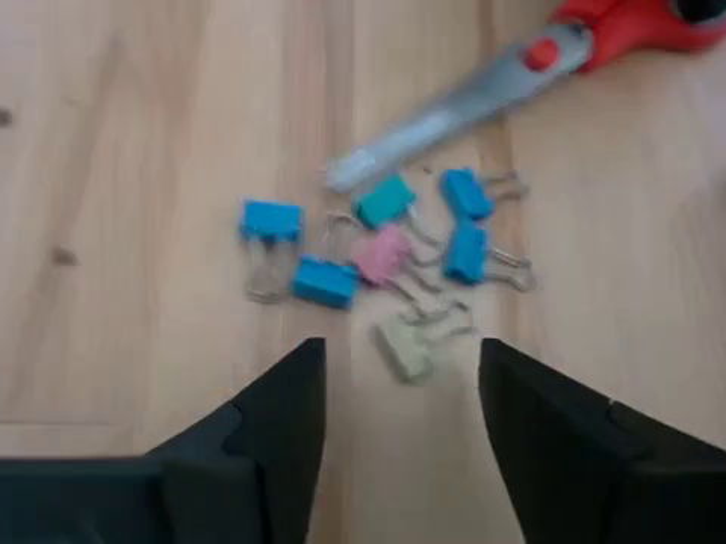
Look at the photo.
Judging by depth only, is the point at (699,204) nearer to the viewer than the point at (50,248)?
No

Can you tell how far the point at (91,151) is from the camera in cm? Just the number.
12.6

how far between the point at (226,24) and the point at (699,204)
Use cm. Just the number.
15.2

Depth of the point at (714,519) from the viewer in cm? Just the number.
4.5

